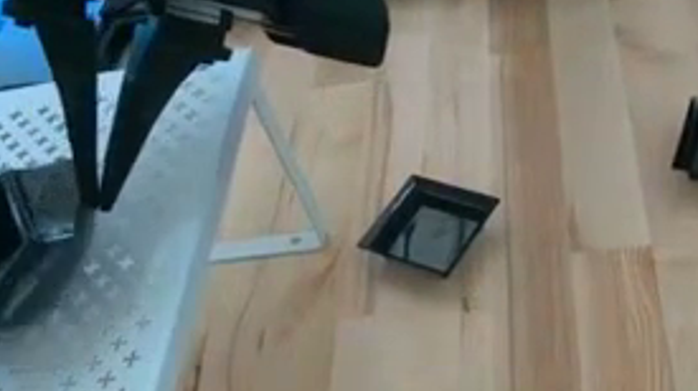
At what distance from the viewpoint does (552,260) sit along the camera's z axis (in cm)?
45.0

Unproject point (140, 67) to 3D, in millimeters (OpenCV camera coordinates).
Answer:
(-73, -45, 309)

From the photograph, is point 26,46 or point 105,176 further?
point 26,46

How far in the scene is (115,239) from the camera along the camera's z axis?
1.152ft

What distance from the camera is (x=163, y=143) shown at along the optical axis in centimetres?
39.0

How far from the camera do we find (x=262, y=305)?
0.490 metres

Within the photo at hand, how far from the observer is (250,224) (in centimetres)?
54.5

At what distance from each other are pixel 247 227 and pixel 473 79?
0.188m

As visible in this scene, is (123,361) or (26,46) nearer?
(123,361)

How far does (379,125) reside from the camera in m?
0.578

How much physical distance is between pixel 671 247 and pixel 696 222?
0.075 ft

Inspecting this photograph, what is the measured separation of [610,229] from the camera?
1.487 feet

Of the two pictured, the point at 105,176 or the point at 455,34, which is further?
the point at 455,34

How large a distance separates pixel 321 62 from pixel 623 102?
238mm

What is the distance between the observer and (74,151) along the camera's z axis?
1.034ft

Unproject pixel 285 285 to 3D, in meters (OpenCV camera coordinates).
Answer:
(-0.037, 0.055, 0.496)

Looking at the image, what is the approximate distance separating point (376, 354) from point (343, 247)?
86 millimetres
